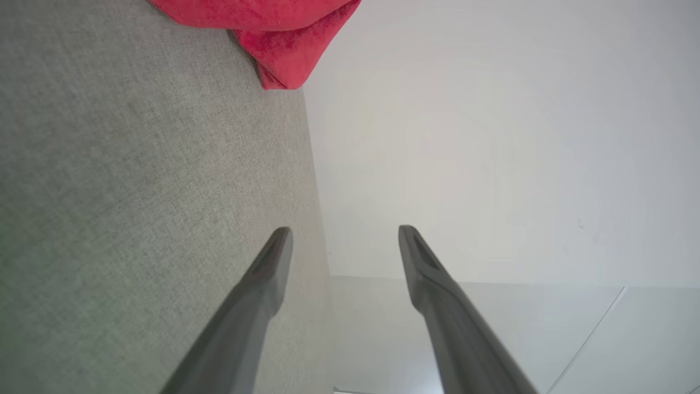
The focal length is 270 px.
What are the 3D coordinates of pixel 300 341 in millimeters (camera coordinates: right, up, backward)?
(-60, -187, -328)

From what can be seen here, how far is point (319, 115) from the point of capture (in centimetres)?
59.4

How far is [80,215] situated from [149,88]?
0.067m

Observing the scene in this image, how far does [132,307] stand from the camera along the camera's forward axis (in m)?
0.125

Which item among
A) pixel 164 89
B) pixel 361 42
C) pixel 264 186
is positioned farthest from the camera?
pixel 361 42

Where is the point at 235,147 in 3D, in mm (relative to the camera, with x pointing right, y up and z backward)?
(-84, 31, -197)

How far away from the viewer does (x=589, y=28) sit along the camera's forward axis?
0.441 m

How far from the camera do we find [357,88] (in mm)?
559

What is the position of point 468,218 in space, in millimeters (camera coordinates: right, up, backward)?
(293, -70, -656)

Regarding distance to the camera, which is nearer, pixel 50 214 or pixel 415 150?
pixel 50 214

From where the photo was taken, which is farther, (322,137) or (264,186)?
(322,137)

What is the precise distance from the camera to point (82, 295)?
0.105 m

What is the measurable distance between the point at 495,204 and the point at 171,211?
653mm

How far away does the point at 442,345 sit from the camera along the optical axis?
66 millimetres

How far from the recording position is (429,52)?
1.669ft

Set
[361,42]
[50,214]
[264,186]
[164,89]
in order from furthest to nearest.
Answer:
[361,42] → [264,186] → [164,89] → [50,214]

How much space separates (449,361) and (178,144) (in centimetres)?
16.0

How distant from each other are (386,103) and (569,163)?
406 mm

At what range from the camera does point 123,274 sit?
121 millimetres

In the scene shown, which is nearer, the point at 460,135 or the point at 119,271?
the point at 119,271

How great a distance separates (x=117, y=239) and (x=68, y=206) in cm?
2.5

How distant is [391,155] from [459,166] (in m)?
0.155

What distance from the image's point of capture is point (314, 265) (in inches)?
15.27
